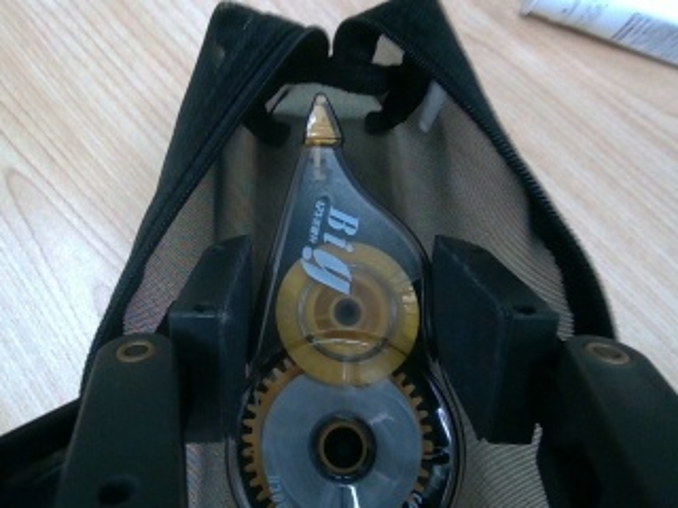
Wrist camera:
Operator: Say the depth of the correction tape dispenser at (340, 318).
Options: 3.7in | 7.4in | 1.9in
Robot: 3.7in
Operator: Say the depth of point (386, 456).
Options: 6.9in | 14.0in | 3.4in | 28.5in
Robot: 3.4in
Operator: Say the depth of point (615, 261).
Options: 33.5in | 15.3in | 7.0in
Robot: 7.0in
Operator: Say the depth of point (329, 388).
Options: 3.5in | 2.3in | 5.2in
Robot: 3.5in
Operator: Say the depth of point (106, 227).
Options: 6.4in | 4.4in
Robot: 6.4in
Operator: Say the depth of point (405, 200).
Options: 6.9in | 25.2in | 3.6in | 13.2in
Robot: 6.9in
